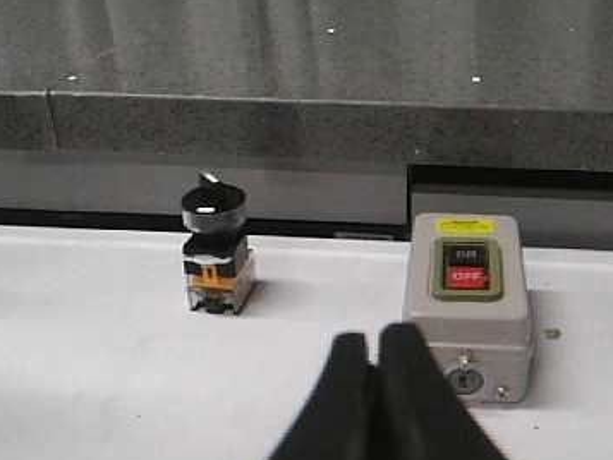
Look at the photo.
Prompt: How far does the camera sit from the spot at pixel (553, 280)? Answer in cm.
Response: About 49.3 centimetres.

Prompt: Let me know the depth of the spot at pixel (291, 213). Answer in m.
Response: Roughly 0.557 metres from the viewpoint.

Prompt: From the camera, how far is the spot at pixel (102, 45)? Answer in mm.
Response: Approximately 627 millimetres.

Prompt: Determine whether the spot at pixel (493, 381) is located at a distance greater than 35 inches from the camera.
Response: no

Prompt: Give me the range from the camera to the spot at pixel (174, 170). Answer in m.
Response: It's roughly 0.550 metres from the lens.

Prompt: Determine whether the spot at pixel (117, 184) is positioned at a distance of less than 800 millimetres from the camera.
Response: yes

